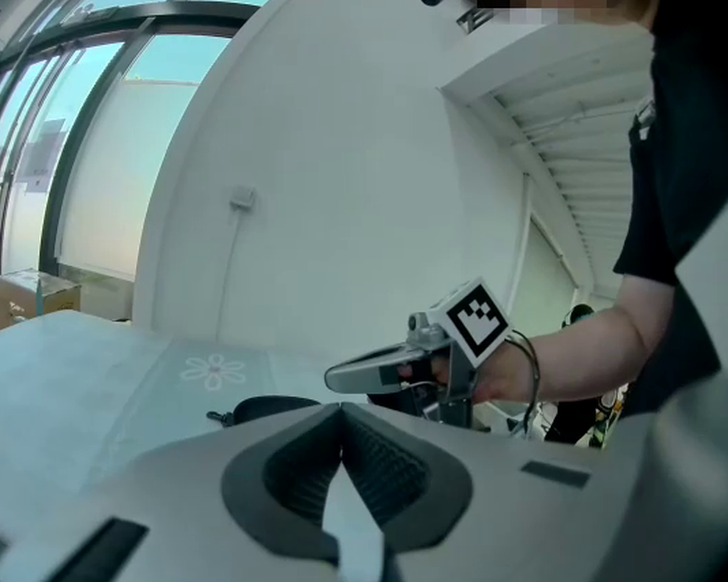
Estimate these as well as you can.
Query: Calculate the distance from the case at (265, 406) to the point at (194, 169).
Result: About 900 mm
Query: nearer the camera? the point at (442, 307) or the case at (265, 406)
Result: The point at (442, 307)
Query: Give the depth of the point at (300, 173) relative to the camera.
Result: About 785 mm
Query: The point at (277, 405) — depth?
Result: About 312 mm
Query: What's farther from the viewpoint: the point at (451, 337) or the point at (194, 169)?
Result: The point at (194, 169)
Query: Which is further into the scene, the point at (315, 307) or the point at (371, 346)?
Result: The point at (371, 346)
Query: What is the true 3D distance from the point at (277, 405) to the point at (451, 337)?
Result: About 313 mm
